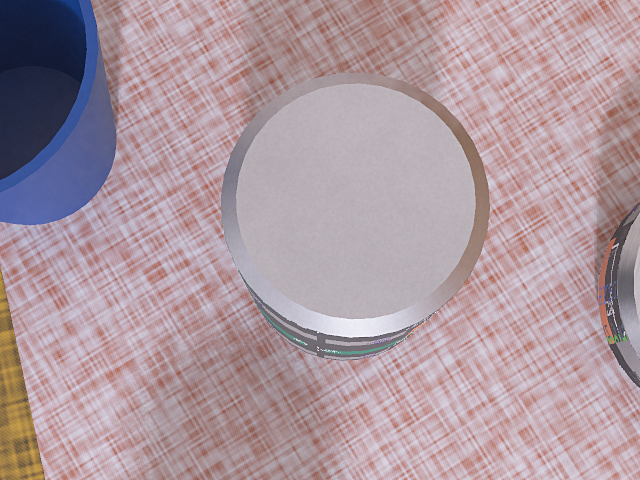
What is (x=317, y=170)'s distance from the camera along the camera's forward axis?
0.288 m

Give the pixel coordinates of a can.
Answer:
[353, 212]

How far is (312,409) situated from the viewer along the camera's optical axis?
400mm

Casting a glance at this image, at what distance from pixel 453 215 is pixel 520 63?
14.9 centimetres

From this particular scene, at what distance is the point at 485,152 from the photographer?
413mm

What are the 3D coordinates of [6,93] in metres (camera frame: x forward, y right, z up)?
(0.412, -0.109, 0.051)

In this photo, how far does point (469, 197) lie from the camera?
11.29 inches

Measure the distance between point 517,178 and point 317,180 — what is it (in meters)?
0.143

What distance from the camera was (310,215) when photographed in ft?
0.939

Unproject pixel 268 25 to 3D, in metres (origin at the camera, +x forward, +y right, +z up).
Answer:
(0.420, -0.018, 0.076)

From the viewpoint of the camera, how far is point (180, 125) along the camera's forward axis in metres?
0.415

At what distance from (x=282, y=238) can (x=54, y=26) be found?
133mm

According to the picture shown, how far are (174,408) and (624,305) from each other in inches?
5.97

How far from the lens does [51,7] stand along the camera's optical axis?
35.7 centimetres

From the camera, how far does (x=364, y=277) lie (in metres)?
0.284

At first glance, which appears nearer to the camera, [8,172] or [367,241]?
[367,241]

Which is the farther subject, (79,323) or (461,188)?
(79,323)
